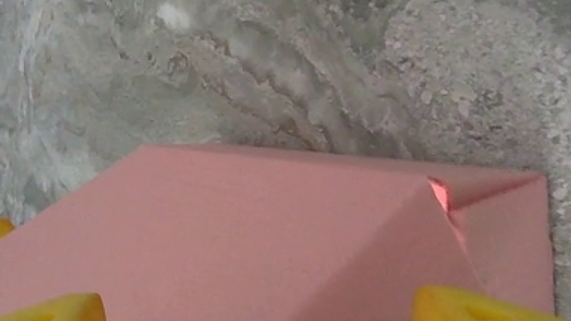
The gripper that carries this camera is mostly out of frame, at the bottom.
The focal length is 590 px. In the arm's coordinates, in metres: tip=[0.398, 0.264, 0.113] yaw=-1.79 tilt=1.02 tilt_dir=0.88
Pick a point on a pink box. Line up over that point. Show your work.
Pink box: pixel (258, 275)
Going straight down, the gripper lands at: (427, 265)
Error right in the picture ≈ -0.026 m
Error up in the picture ≈ -0.004 m
Picture right, in the arm's axes = (cos(yaw), sin(yaw)) = (cos(-1.79), sin(-1.79)) = (-0.217, -0.976)
Picture up, in the arm's axes = (-sin(yaw), cos(yaw)) = (0.976, -0.217)
Move = error right × picture right + error up × picture up = -0.026 × (-0.217, -0.976) + (-0.004) × (0.976, -0.217) = (0.002, 0.026) m
Target = tip + move = (0.398, 0.264) + (0.002, 0.026) = (0.400, 0.290) m
Length of the move = √(0.002² + 0.026²) = 0.026 m
Already lined up (within 0.02 m)? 0.026 ≥ 0.02, so no
